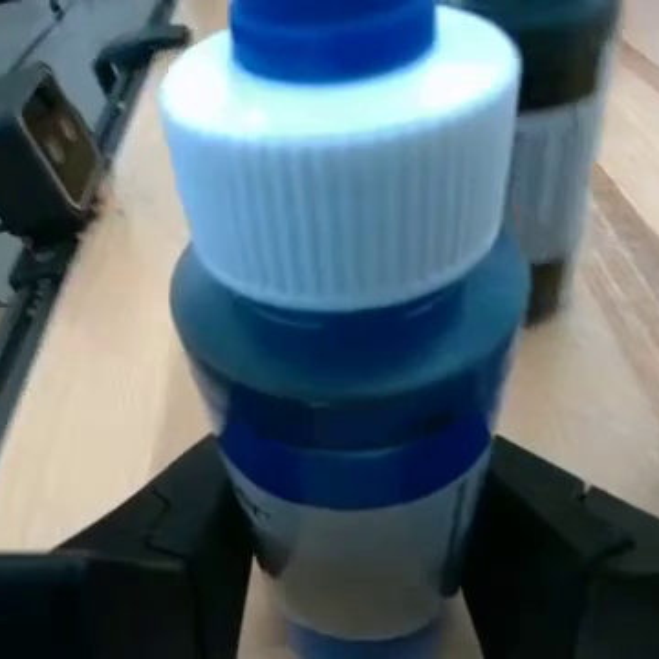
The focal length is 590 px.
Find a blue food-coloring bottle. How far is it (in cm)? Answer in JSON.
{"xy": [341, 103], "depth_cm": 4.4}
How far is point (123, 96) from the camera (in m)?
0.332
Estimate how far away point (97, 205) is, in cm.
24.4
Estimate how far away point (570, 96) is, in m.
0.112
